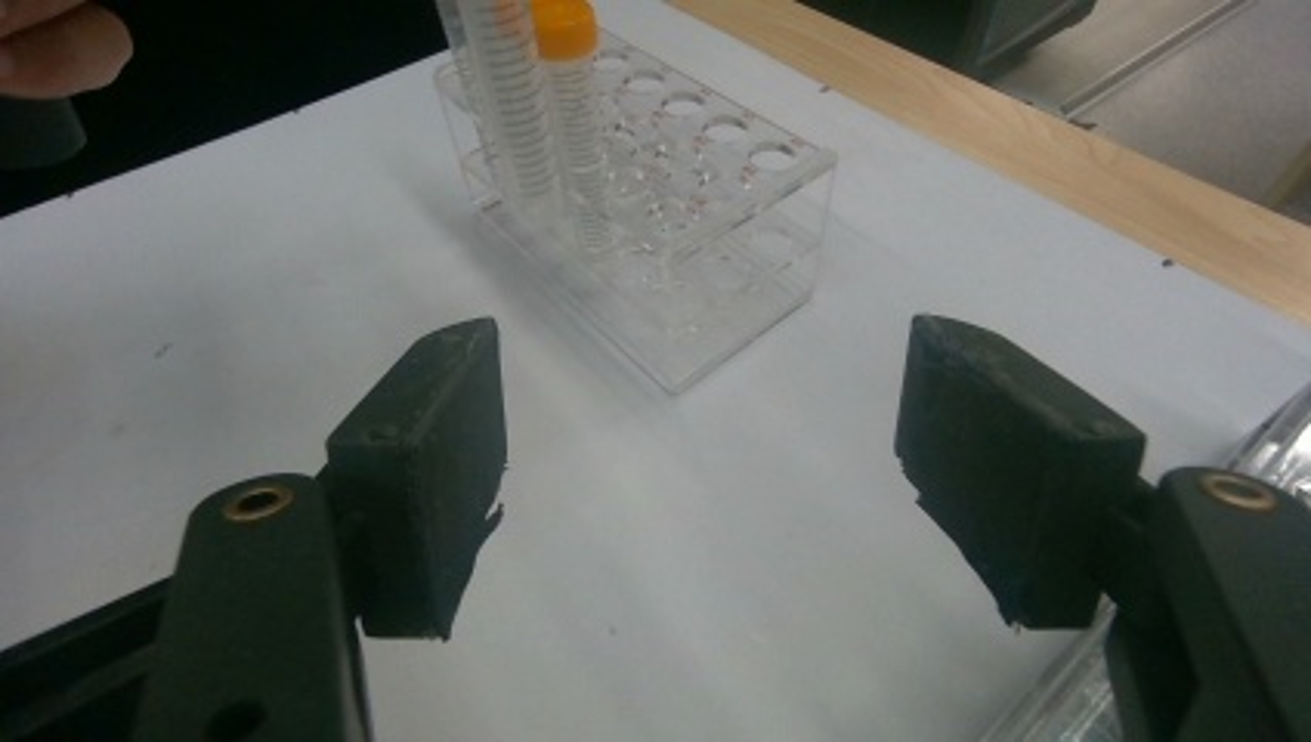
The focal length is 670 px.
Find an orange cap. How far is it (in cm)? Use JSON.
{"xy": [576, 38], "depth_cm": 20.1}
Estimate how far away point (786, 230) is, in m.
0.269
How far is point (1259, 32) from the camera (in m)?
1.792
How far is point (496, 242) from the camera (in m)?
0.323
